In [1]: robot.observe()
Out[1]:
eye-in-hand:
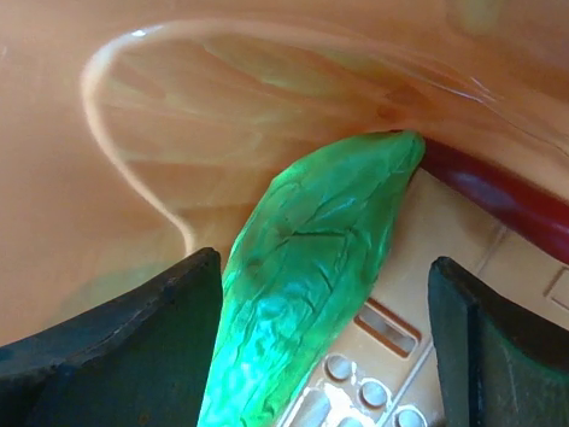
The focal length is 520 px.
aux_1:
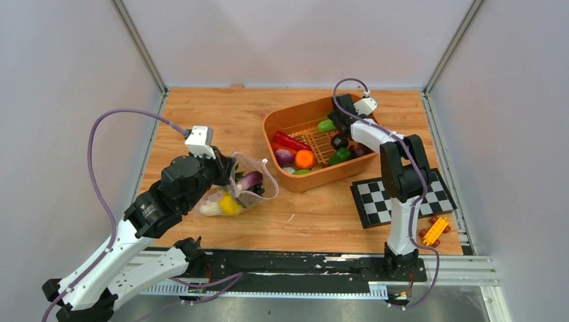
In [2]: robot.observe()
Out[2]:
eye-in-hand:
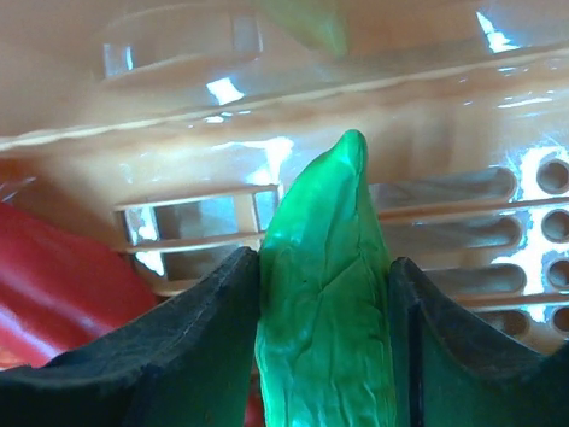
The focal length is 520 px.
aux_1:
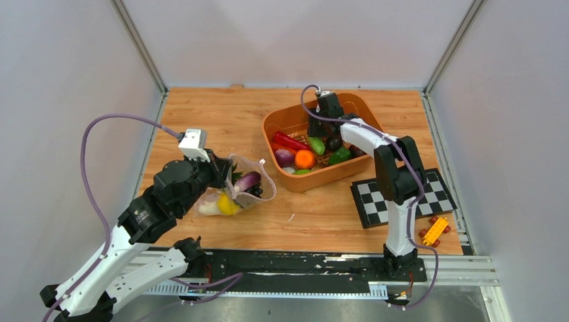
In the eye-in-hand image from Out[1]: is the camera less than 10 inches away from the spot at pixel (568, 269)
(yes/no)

Yes

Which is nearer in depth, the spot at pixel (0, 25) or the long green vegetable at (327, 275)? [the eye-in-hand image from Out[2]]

That would be the long green vegetable at (327, 275).

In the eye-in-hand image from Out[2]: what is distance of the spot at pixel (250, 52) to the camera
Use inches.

Around 7.5 inches.

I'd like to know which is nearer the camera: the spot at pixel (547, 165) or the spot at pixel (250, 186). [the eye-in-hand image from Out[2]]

The spot at pixel (547, 165) is in front.

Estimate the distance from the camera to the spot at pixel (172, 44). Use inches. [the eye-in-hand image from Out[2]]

Its depth is about 8.0 inches.

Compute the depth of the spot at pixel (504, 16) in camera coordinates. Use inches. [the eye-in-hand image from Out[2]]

6.1 inches from the camera.

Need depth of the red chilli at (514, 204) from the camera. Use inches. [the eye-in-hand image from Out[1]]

Looks like 5.5 inches.

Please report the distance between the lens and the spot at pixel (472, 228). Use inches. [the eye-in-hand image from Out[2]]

Somewhere near 6.4 inches.

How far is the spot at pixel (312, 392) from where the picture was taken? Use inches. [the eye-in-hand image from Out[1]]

Depth: 7.8 inches.

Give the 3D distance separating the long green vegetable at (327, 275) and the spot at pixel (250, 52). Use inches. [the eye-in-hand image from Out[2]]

3.9 inches

